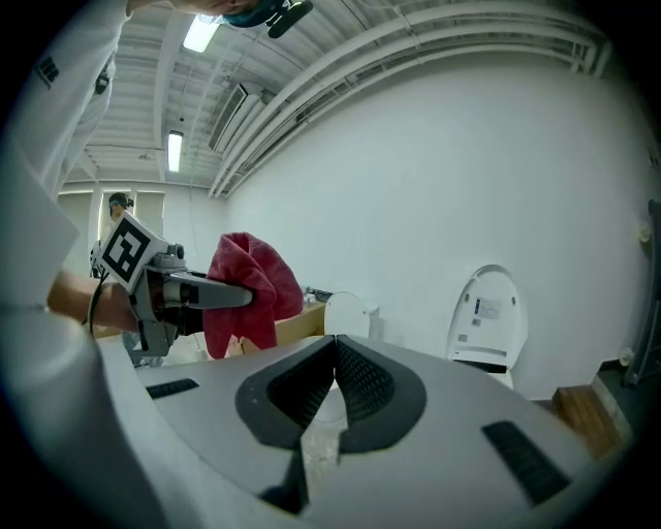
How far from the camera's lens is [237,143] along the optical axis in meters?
1.634

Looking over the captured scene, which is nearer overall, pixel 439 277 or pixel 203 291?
pixel 203 291

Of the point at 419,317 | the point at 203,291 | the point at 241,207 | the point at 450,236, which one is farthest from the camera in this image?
the point at 241,207

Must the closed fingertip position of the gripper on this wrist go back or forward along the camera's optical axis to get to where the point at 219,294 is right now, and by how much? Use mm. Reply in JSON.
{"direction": "forward", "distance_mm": 42}

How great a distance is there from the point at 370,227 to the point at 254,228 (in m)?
1.990

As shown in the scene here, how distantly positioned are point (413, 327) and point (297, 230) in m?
1.385

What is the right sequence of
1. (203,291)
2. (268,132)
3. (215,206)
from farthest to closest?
(215,206) → (268,132) → (203,291)

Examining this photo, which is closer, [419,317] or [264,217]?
[419,317]

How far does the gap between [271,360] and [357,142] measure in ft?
4.930

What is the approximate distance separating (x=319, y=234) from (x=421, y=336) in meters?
1.174

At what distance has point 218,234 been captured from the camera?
332.5 centimetres

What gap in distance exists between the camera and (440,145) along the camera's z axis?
754 millimetres

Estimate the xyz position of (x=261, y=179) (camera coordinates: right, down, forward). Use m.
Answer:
(-1.145, -1.263, 2.180)

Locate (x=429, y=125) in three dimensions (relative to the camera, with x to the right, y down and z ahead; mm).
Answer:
(651, -917, 771)

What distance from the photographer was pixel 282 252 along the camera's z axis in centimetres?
184.0

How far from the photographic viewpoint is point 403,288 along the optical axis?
3.234 ft

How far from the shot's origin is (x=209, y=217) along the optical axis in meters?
3.163

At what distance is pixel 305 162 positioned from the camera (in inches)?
60.45

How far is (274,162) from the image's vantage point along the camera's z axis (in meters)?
1.948

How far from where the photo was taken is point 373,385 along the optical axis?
0.068 meters

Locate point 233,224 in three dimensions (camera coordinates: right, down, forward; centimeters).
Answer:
(-220.3, -75.3, 304.0)

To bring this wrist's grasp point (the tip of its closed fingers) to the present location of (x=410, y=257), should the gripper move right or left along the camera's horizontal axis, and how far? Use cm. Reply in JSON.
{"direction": "right", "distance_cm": 50.2}

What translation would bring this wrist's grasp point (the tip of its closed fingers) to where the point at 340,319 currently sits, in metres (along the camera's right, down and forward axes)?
(0.049, 0.363, 0.914)

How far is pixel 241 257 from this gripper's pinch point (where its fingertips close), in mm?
131

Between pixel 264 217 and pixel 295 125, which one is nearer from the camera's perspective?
pixel 295 125

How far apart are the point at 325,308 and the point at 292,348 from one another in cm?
106.3

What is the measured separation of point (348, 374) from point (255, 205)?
2.741 meters
